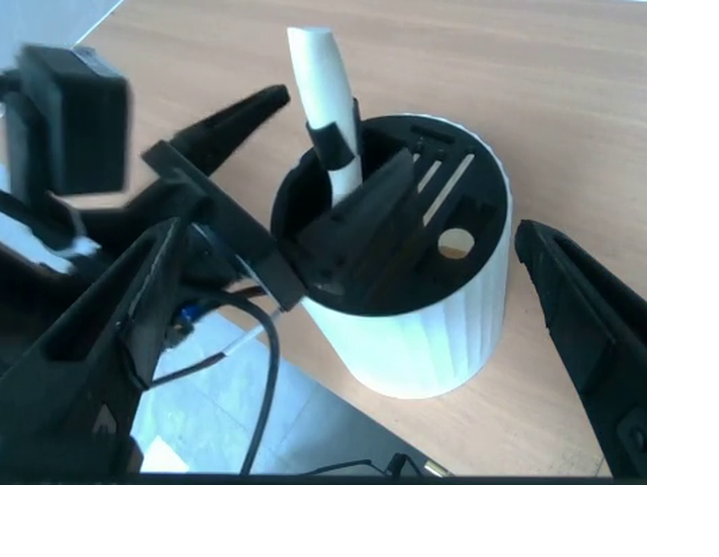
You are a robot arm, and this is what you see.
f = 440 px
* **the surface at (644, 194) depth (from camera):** 43.2cm
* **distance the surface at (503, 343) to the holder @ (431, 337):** 16.0cm
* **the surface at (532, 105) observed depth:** 52.7cm
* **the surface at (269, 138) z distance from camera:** 64.5cm
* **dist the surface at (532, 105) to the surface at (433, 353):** 37.0cm
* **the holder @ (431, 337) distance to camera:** 28.5cm
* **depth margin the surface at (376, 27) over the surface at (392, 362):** 37.0cm
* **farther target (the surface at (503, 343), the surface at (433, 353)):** The surface at (503, 343)
